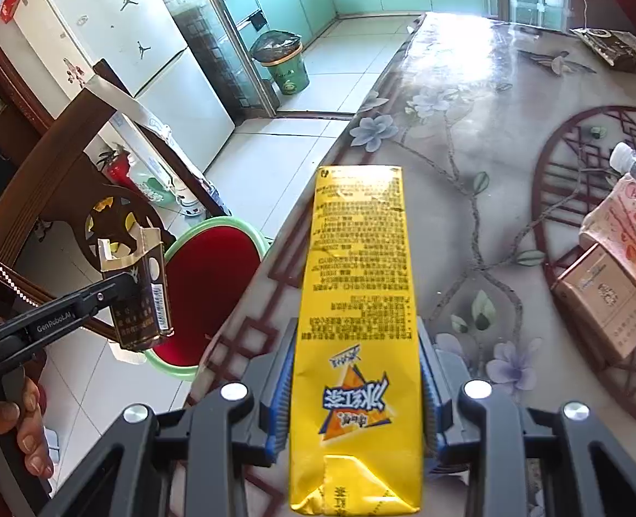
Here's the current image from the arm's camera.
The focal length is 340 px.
I want to know how far point 225,12 is from the camera. Answer in feet.
approximately 4.1 feet

Camera distance of point 137,44? Answer in feet.
approximately 3.7 feet

Where along the depth axis is point 386,41, counting from the camera? Answer in feet.
approximately 6.2 feet

